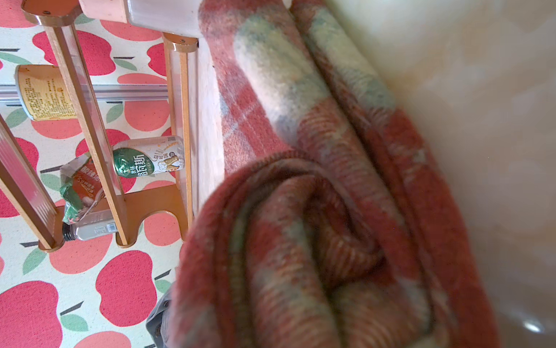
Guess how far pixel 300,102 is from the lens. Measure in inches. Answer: 2.8 in
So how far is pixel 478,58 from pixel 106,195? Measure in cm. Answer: 59.8 cm
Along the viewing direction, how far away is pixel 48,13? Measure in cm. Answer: 30.6 cm
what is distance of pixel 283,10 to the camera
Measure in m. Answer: 0.082 m
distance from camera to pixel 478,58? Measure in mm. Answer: 57 mm
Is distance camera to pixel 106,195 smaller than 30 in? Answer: Yes
